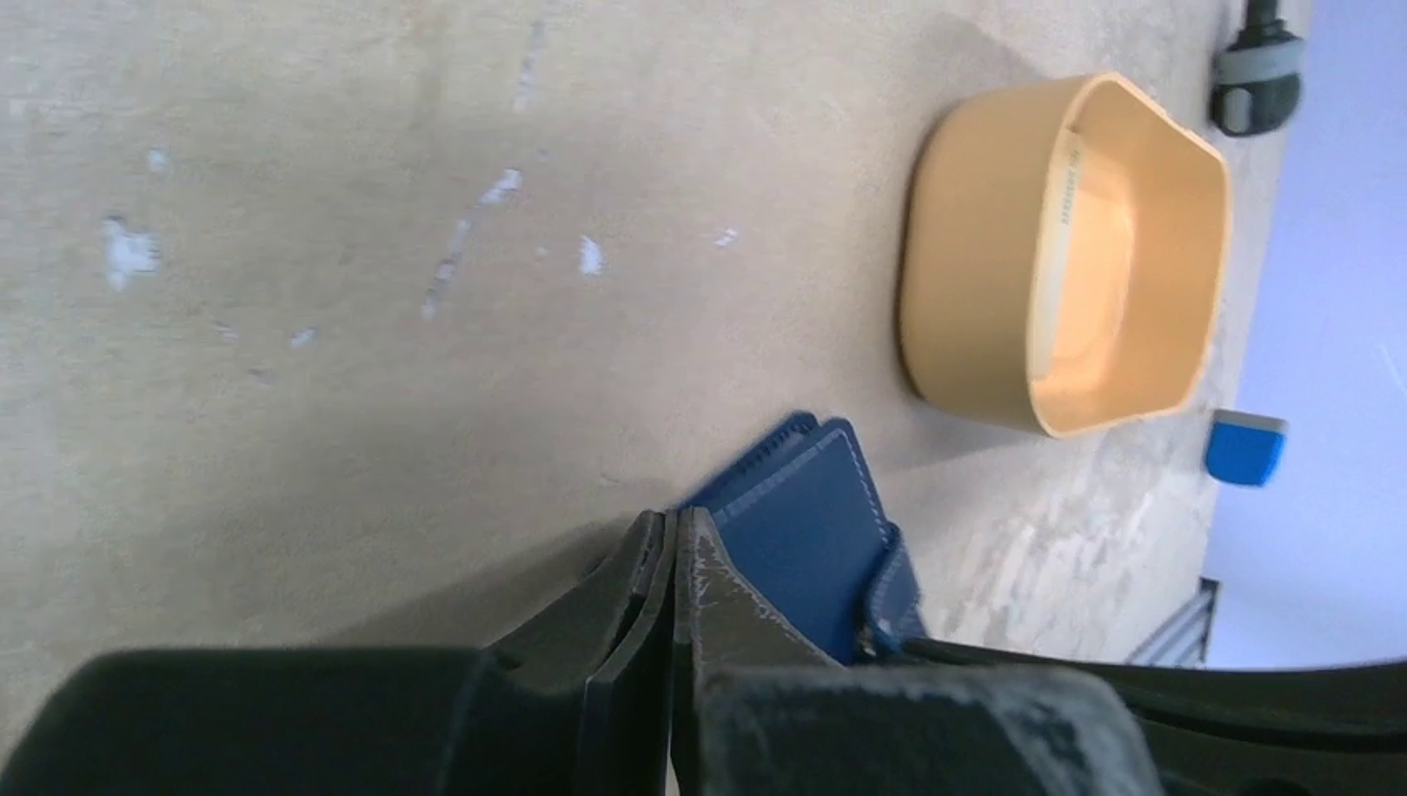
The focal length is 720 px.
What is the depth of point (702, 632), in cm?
8.2
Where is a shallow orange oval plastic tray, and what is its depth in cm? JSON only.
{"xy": [1100, 340], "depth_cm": 32.4}
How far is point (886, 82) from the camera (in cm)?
19.3
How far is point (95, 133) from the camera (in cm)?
8.7
